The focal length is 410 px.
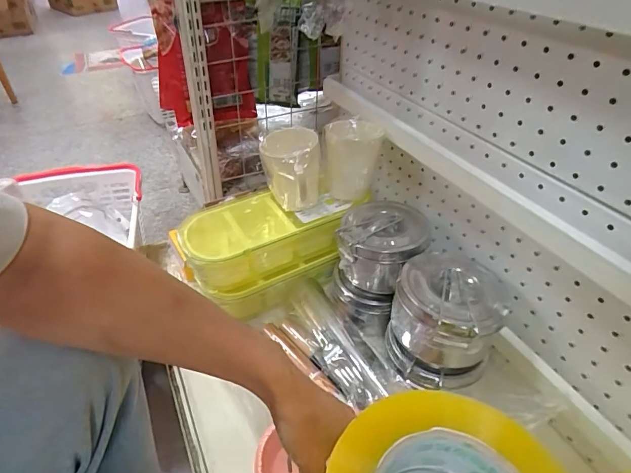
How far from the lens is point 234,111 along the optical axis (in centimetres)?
79.8

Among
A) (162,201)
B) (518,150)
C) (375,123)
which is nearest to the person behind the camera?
(518,150)

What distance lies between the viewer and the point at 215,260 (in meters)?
0.542

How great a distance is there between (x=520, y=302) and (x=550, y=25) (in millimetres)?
309

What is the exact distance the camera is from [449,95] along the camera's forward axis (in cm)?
51.0

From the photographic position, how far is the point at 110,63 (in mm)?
1824

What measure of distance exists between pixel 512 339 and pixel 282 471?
31.4 centimetres

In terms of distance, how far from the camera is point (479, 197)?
1.597 ft

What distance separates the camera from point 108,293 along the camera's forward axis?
270 millimetres

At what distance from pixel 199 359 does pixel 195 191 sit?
911 mm

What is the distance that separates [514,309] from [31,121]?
1.760m

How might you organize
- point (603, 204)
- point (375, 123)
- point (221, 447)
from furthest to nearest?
1. point (375, 123)
2. point (221, 447)
3. point (603, 204)

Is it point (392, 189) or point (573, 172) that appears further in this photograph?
point (392, 189)

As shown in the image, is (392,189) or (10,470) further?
(392,189)

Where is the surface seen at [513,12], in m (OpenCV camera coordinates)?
(0.190, -0.217, 0.395)

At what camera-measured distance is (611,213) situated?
0.387 m

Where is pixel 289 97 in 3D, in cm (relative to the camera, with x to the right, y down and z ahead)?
(-5.6, -29.4, 84.2)

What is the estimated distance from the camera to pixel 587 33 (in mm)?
349

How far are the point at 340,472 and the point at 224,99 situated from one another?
699 mm

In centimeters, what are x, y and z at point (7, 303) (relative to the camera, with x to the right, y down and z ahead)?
(-19.6, 4.3, 24.8)

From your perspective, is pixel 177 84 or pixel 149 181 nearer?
pixel 177 84

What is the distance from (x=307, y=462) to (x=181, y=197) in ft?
3.174

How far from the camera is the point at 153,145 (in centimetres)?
138.4
